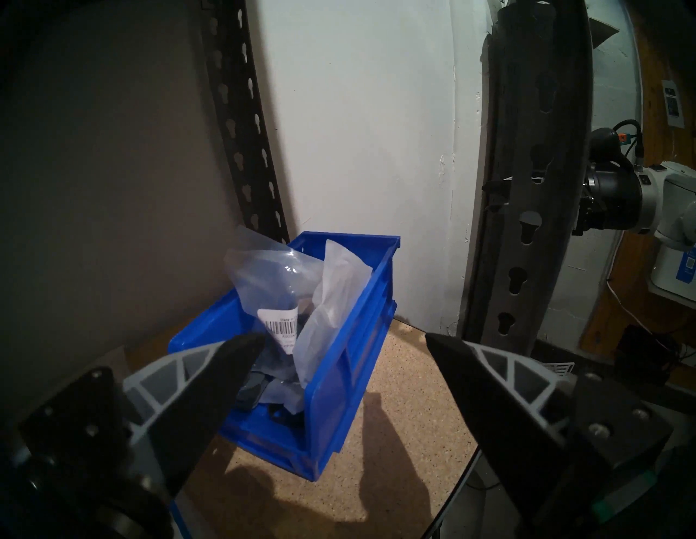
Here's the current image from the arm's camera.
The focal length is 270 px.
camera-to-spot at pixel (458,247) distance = 907mm
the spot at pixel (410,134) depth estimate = 577mm
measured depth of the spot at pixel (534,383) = 69mm
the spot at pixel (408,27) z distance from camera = 468mm
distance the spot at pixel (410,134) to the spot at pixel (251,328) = 555mm
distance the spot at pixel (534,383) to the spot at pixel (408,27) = 669mm
